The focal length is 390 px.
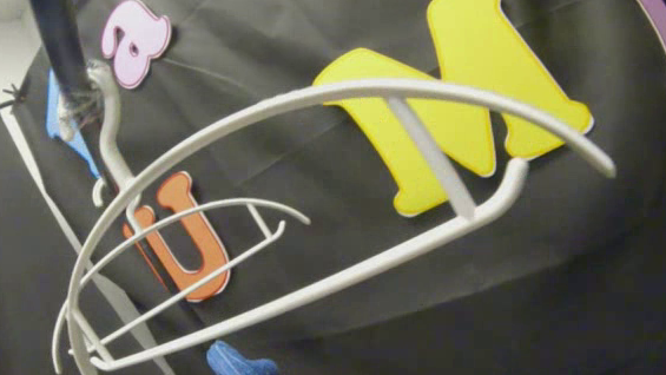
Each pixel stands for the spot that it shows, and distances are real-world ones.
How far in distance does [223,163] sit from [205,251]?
0.21 meters

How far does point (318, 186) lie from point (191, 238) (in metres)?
0.30

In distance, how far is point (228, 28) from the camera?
65.3 cm

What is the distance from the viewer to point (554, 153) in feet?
1.60

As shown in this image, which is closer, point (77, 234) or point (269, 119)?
point (269, 119)

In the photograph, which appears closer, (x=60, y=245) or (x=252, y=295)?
(x=252, y=295)

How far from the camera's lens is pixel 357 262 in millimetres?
638

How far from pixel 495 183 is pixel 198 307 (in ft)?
2.21

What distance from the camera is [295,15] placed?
0.60 m

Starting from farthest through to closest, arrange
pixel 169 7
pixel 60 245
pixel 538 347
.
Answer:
pixel 60 245 > pixel 169 7 > pixel 538 347

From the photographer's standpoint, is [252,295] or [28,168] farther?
[28,168]

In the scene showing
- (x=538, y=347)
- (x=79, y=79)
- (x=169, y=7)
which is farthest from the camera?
(x=169, y=7)

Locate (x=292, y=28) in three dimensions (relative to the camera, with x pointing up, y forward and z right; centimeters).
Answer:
(31.7, 60.9, -5.4)

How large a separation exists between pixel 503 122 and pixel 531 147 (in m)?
0.06

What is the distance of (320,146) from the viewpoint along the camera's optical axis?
62.7 centimetres

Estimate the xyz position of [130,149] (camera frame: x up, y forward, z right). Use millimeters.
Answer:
(117, 778, -455)

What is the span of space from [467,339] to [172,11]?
928mm

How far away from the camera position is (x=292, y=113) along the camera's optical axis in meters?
0.63

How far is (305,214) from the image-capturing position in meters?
0.66

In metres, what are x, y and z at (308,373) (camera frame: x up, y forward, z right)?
(-0.430, 0.692, -0.037)

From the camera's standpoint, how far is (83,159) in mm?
870

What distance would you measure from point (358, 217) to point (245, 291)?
298mm

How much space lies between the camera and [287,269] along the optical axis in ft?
2.24
